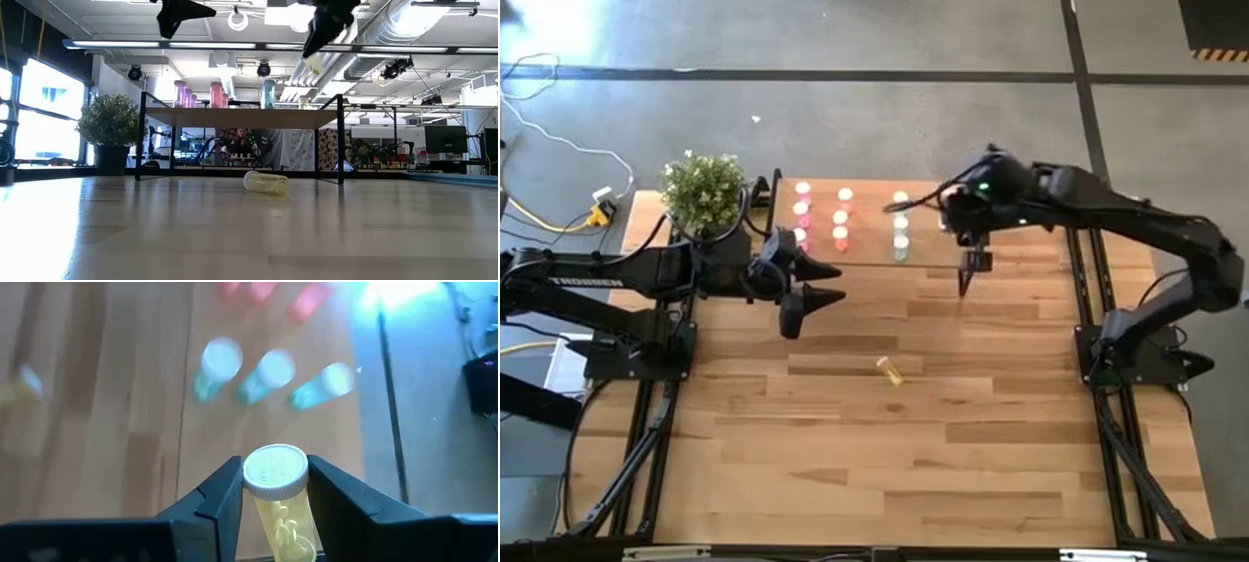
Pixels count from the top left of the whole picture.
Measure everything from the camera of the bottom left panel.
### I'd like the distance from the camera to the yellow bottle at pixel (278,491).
Roughly 0.089 meters

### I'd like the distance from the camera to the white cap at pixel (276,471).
Roughly 0.094 meters

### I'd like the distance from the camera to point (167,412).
Roughly 0.351 meters

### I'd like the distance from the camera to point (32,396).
Roughly 0.292 meters

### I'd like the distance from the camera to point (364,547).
Roughly 0.061 meters

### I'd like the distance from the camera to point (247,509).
Roughly 0.217 meters

